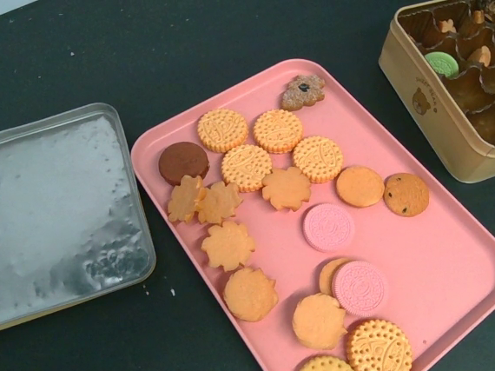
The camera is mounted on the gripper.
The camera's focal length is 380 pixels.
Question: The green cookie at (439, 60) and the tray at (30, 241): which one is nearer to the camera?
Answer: the tray

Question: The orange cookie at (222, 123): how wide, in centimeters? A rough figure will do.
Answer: 5 cm

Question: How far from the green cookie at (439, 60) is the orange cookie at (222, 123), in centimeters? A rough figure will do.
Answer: 22 cm

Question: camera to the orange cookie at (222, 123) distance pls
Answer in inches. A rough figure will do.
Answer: 14 in

